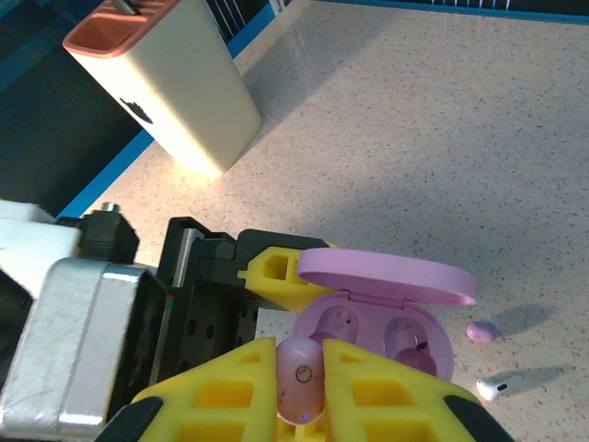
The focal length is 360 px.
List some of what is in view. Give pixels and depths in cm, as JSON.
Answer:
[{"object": "table", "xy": [414, 138], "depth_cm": 42.4}, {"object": "open pink charging case", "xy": [377, 331], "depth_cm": 13.2}, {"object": "white bud", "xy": [502, 385], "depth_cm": 26.7}, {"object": "loose pink bud", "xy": [480, 329], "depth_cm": 28.8}, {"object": "pale pink earbud", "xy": [299, 391], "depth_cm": 8.4}]

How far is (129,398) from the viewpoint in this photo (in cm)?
9.0

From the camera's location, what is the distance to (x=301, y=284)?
14.8 centimetres

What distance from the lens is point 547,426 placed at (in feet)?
0.837

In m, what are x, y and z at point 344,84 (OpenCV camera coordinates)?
(0.070, -0.201, 0.515)

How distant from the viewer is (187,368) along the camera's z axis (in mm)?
144

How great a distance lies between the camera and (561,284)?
0.975 feet

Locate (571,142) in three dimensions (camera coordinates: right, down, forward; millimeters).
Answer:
(277, -83, 358)

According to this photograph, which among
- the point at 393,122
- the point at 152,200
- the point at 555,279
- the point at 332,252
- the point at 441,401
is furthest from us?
the point at 152,200

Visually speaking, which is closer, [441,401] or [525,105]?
[441,401]

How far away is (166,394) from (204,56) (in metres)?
0.415

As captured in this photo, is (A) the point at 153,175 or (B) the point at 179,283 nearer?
(B) the point at 179,283

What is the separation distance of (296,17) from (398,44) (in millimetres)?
232

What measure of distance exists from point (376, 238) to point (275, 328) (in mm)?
138

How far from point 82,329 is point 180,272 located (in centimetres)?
7.0

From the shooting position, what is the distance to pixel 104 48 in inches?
16.24

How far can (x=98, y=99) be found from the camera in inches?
22.85

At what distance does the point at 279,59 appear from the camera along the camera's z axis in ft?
1.974
